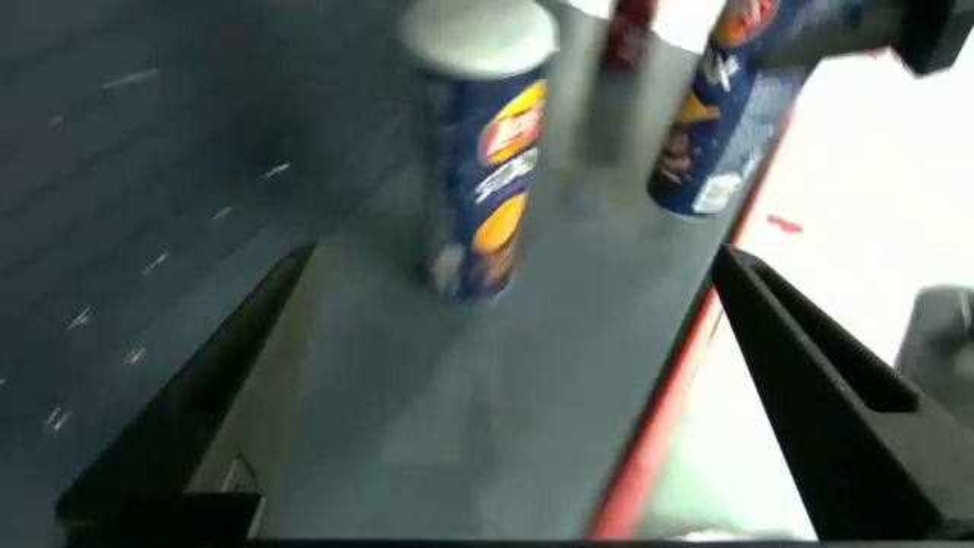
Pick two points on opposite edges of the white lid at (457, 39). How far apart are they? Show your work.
True size ≈ 7.0 cm
Endpoints: (404, 39), (556, 39)
Apparent size = 556 − 404 = 152 px
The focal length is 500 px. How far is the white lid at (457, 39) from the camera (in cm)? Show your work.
Distance from the camera = focal length × true size ÷ apparent size = 500 × 7.0 ÷ 152 = 23.0 cm
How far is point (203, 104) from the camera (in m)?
0.270
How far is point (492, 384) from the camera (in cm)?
34.2
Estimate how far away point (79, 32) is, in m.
0.211
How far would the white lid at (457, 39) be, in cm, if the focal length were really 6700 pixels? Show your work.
Distance from the camera = focal length × true size ÷ apparent size = 6700 × 7.0 ÷ 152 = 308.6 cm
